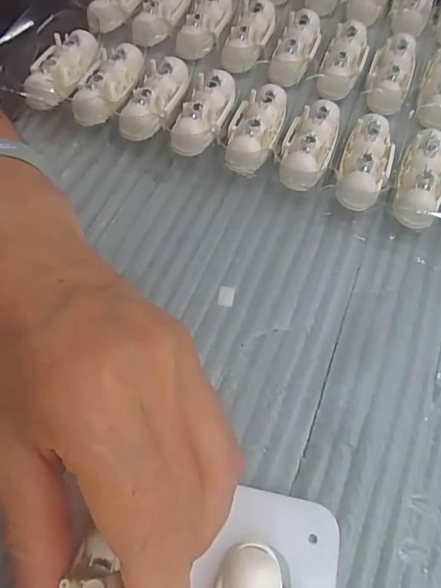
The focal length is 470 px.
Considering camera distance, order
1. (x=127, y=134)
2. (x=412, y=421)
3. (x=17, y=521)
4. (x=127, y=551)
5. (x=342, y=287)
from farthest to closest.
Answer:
(x=127, y=134) > (x=342, y=287) > (x=412, y=421) > (x=17, y=521) > (x=127, y=551)

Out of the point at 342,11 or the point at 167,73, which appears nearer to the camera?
the point at 167,73

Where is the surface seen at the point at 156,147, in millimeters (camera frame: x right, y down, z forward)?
(-36, -82, 256)

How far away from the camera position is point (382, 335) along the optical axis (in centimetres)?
21.3

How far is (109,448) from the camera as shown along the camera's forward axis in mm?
116

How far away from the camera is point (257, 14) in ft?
0.93

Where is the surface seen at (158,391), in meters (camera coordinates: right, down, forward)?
(-0.017, 0.026, 0.132)

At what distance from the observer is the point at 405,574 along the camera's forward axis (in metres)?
0.18

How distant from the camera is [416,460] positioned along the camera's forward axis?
0.626 feet

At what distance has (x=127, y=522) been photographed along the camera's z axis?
0.12 m

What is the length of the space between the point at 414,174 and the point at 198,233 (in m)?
0.11

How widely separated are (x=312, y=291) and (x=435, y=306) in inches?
2.29

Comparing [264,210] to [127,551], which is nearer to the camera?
[127,551]

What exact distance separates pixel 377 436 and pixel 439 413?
0.094 feet

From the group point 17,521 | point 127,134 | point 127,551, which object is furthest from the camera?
point 127,134

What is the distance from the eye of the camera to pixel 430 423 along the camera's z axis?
196 mm

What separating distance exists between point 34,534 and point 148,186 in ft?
0.54

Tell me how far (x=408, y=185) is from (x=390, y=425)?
115 millimetres

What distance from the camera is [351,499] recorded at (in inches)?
7.43

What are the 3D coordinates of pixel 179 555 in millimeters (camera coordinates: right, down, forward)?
(-10, 62, 121)

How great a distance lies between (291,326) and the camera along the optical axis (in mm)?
217

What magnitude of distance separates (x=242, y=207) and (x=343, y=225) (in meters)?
0.05

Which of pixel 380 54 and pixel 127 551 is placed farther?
pixel 380 54
